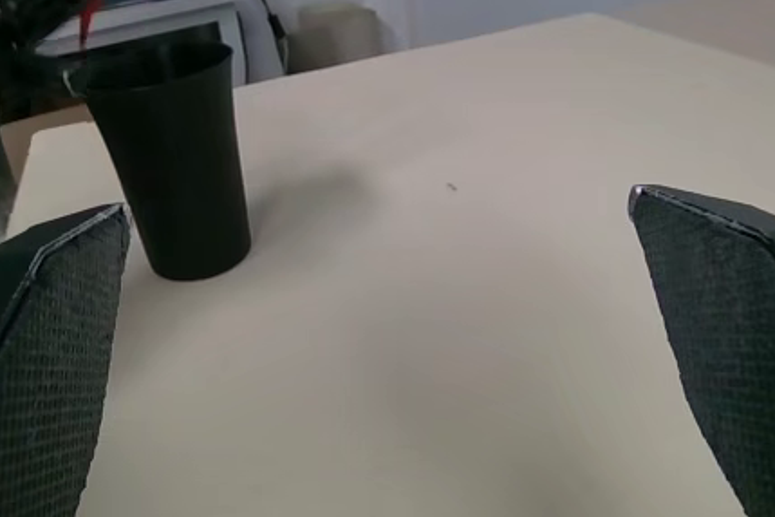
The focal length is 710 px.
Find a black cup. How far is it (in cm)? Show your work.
Location: (186, 206)
Endpoints: (153, 41), (177, 278)
Size in pixels = √((177 − 153)² + (278 − 41)²) = 238 px
Physical size ≈ 13.2 cm
Depth = focal length × physical size ÷ size in pixels = 710 × 13.2 ÷ 238 = 39.4 cm
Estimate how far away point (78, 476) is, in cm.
7.8
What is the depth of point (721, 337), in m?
0.08
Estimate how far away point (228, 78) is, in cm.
35.7
